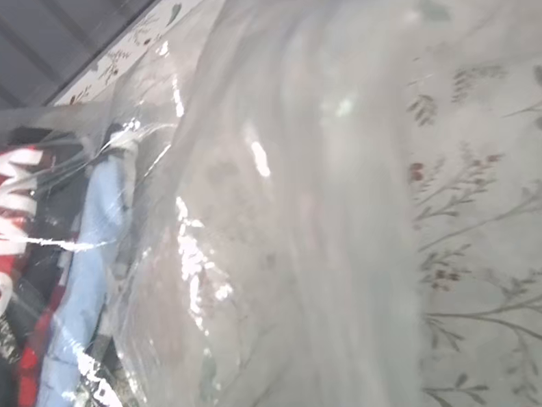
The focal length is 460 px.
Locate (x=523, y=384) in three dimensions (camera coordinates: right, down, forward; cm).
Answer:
(10.1, 7.0, 22.1)

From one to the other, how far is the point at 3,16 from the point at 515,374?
1.629ft

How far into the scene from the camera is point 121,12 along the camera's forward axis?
49.5 centimetres

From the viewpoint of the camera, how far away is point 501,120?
0.274m

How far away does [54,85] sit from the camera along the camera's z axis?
0.503 m

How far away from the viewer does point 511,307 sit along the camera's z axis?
23.5cm

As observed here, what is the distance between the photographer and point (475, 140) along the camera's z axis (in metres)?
0.275

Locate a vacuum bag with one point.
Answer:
[295, 216]

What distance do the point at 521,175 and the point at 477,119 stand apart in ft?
0.124

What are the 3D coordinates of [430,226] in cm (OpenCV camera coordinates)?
(7.8, 1.1, 26.3)

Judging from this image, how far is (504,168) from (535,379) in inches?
3.75

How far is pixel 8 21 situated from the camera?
1.428 feet

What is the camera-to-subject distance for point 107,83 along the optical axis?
17.34 inches

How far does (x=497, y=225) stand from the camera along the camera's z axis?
252mm

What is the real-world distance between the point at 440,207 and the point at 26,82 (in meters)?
0.445
